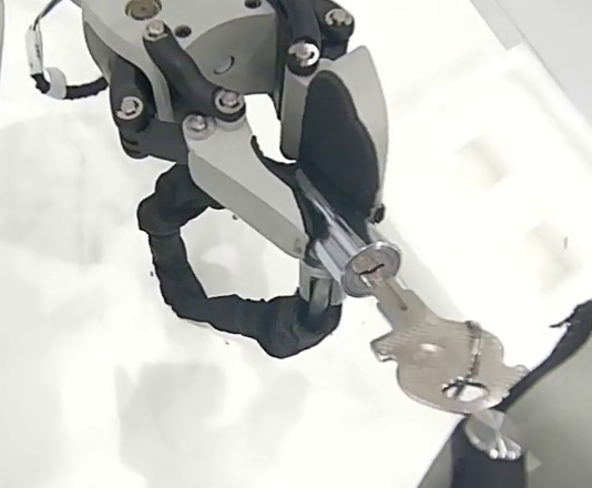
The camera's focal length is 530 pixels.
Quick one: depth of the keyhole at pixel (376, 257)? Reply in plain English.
The keyhole at pixel (376, 257) is at a depth of 15.2 cm.
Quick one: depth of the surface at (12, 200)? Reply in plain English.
The surface at (12, 200) is at a depth of 40.9 cm.
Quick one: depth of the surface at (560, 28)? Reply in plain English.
The surface at (560, 28) is at a depth of 136.2 cm.
